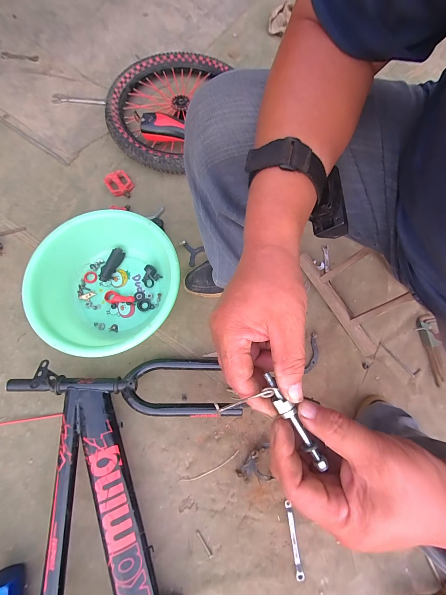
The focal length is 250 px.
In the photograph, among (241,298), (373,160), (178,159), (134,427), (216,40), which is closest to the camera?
(241,298)

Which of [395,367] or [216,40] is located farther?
[216,40]

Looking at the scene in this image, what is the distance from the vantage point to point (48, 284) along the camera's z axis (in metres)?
0.629

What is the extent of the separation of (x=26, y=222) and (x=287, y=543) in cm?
108.0

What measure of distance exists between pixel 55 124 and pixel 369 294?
1164 millimetres

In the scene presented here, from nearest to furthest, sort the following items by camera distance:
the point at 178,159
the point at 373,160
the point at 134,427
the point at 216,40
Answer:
the point at 373,160
the point at 134,427
the point at 178,159
the point at 216,40

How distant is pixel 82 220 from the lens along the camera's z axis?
0.625 m

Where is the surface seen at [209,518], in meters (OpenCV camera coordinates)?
(-0.029, 0.488, 0.560)

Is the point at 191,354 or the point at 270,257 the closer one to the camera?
the point at 270,257

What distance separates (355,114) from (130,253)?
63.5 centimetres

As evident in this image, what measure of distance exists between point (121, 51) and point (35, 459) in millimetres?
1355

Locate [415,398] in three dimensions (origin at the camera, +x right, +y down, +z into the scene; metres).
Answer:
(0.479, 0.252, 0.634)

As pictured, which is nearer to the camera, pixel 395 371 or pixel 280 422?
pixel 280 422

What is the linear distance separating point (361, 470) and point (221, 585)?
0.603 m

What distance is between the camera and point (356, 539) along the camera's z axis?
6.43 inches

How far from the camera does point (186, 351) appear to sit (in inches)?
26.23

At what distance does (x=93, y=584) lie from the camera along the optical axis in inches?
20.51

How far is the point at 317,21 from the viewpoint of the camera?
0.202 meters

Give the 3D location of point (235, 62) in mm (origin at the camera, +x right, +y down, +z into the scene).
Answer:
(45, -878, 951)

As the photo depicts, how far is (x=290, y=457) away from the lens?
185 millimetres

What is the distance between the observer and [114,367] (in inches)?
25.70

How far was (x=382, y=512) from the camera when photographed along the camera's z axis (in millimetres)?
162

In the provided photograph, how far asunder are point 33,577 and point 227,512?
41.6cm
